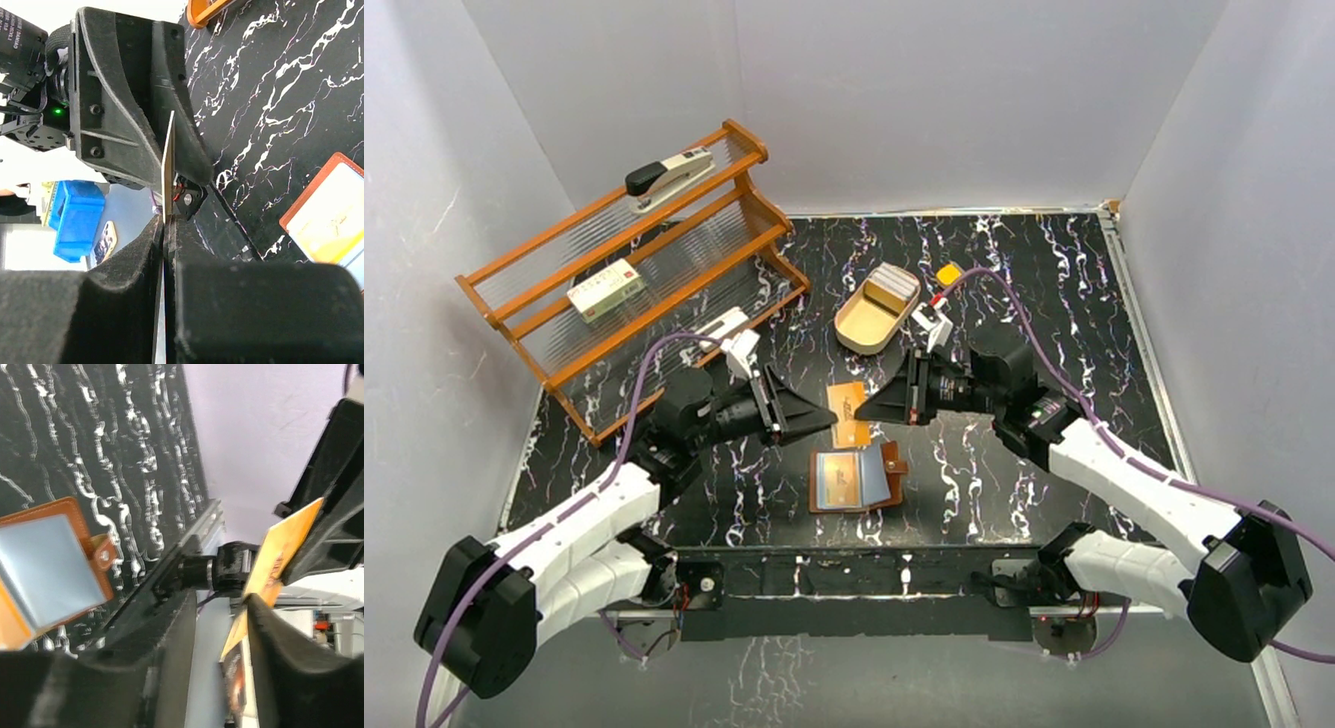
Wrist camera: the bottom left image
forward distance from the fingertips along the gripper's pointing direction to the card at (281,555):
21 mm
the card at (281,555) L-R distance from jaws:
31 mm right
